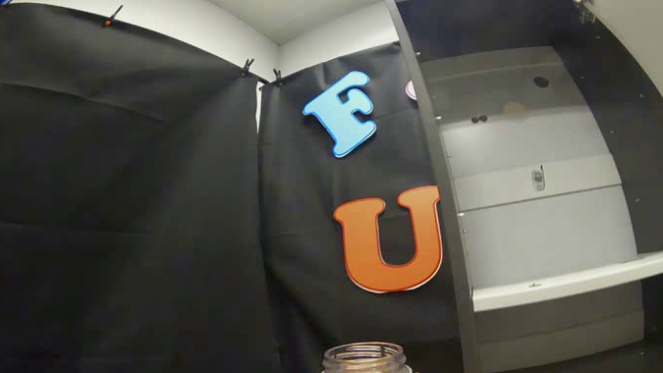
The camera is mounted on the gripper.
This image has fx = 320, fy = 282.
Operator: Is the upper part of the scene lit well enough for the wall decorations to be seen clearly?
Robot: Yes, the lighting is sufficient for the wall decorations to be seen clearly.
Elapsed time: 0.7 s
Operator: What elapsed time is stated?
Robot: The stated elapsed time is 0.7 s.
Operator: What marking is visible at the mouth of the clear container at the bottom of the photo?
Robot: Ridged screw threads
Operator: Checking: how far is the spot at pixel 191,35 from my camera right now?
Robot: 146.3 centimetres
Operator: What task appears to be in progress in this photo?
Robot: Unclear, possibly handling a clear jar
